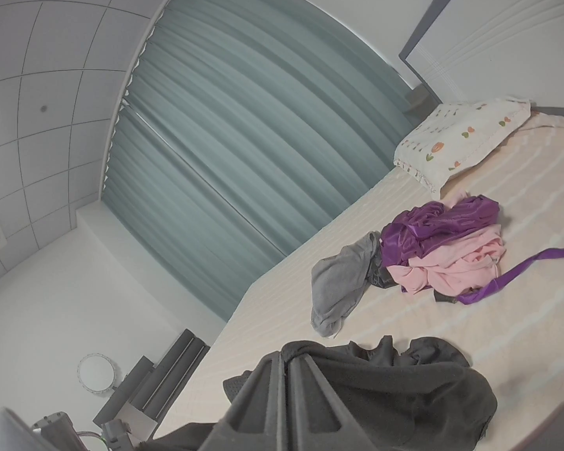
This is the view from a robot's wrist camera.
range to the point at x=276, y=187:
1.71 m
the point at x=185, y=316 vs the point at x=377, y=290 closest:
The point at x=377, y=290
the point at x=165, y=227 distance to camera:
2.32 m
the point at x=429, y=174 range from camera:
0.55 m
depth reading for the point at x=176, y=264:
2.53 m
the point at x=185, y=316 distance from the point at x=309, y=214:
2.17 m
